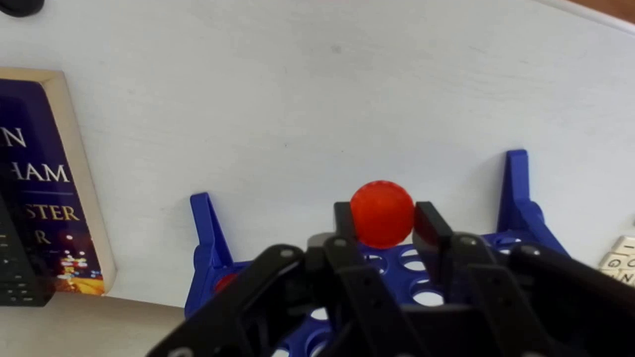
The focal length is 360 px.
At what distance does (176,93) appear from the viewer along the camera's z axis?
0.263 m

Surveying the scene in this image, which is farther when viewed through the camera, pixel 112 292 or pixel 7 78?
pixel 112 292

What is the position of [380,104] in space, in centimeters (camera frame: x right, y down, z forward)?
(4.6, -5.7, 27.2)

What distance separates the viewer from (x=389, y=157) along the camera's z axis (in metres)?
0.296

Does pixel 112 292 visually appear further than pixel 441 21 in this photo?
Yes

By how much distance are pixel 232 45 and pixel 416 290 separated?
0.208 meters

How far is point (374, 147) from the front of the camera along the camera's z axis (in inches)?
11.44

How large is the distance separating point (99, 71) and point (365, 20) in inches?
7.33

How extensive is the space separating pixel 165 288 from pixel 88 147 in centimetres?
15.6

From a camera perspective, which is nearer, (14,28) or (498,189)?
(14,28)

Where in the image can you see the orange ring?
[381,214]

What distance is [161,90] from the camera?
0.261 metres

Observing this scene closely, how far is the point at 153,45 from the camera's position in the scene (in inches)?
9.68

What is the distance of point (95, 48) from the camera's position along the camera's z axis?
0.245 m

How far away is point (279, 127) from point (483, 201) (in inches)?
7.48

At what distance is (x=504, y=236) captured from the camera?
0.274m

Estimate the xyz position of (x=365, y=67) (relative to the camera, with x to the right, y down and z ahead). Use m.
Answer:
(0.032, -0.081, 0.258)

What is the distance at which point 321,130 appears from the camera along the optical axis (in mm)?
281
